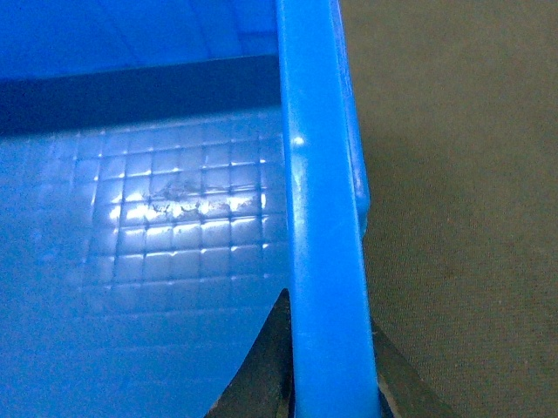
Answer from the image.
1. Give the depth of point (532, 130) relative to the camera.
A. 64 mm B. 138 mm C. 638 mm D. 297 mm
D
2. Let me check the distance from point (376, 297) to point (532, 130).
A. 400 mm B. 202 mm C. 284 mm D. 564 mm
B
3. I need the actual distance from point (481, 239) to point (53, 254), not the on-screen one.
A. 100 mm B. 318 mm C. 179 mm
B
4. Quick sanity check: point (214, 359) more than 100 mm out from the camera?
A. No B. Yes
B
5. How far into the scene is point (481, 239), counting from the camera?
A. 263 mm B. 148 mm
A
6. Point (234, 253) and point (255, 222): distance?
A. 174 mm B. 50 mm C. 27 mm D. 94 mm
C
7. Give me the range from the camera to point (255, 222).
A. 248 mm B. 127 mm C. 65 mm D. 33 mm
A
